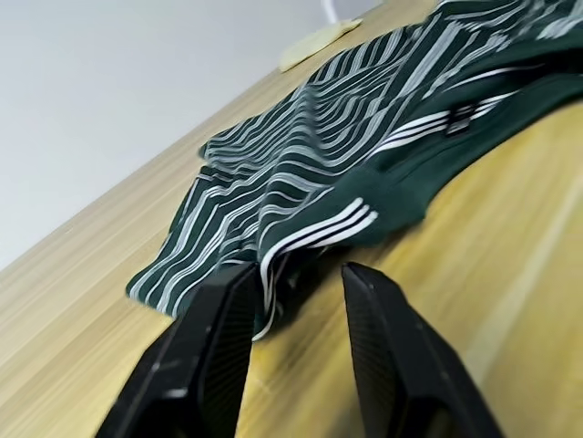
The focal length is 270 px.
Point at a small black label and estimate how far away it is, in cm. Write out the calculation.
Location: (460, 116)
Endpoints: (457, 133), (464, 105)
Apparent size = √((464 − 457)² + (133 − 105)²) = 29 px
Real size ≈ 1.6 cm
Depth = focal length × real size / apparent size = 270 × 1.6 / 29 = 14.9 cm
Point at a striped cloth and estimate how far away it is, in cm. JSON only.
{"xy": [389, 146], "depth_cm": 14.9}
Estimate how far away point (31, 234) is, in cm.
53.9
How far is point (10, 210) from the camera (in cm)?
51.8
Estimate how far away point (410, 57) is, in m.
0.241
